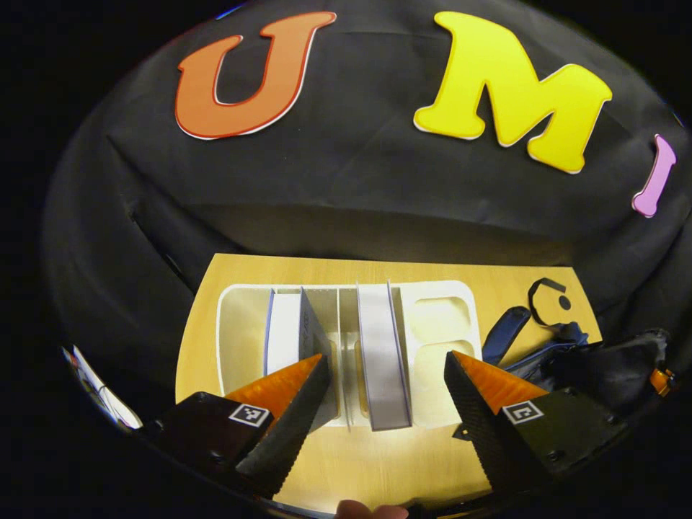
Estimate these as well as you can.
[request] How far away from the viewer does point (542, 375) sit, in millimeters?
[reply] Roughly 275 millimeters
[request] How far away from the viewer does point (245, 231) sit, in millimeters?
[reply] Roughly 489 millimeters
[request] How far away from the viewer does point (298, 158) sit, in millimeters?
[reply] Roughly 323 millimeters
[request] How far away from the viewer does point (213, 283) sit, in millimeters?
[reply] Roughly 500 millimeters
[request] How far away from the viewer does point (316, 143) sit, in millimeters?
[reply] Roughly 298 millimeters
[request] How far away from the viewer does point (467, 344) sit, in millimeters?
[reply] Roughly 241 millimeters
